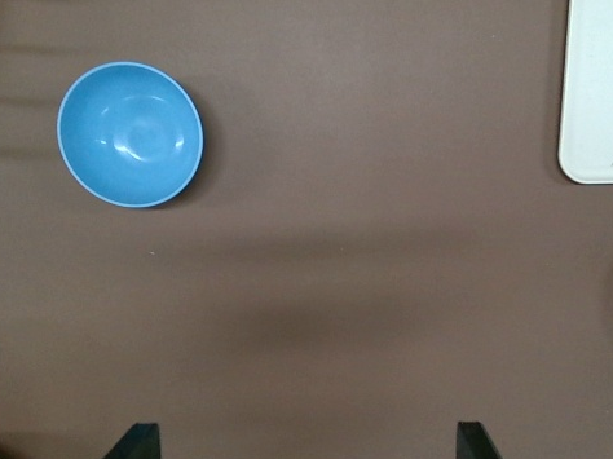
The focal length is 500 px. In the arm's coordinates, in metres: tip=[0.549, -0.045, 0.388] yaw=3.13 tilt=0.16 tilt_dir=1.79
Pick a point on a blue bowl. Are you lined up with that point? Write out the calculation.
Blue bowl: at (128, 127)
Where the gripper would land: (318, 215)
Gap right in the picture ~ -0.189 m
Gap up in the picture ~ 0.097 m
Picture right, in the arm's axes = (cos(yaw), sin(yaw)) = (cos(3.13), sin(3.13)) = (-1.000, 0.012)
Picture up, in the arm's axes = (-sin(yaw), cos(yaw)) = (-0.012, -1.000)
Move = gap right * picture right + gap up * picture up = -0.189 * (-1.000, 0.012) + 0.097 * (-0.012, -1.000) = (0.188, -0.099) m
Target = tip + move = (0.549, -0.045) + (0.188, -0.099) = (0.737, -0.144) m
Distance to move = sqrt(0.188**2 + (-0.099)**2) = 0.212 m
Lined up (within 0.02 m)? 0.212 >= 0.02, so no
